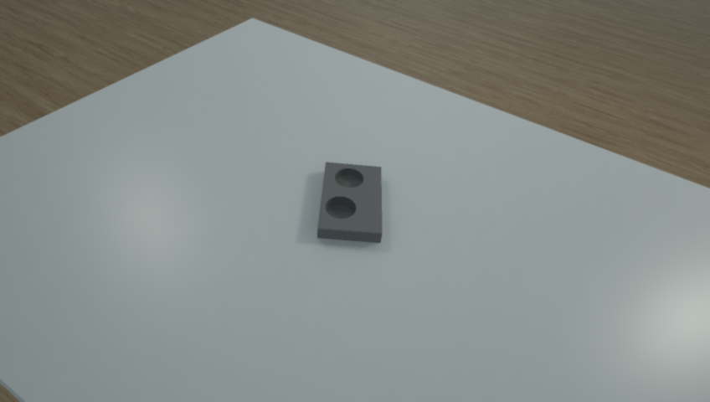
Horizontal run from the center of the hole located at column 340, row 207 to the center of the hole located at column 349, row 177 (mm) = 46
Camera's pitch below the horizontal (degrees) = 45
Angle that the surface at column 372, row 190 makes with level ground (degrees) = 0
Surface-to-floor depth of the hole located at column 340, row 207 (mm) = 13
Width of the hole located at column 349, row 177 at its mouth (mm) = 32
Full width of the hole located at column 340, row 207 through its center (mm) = 32
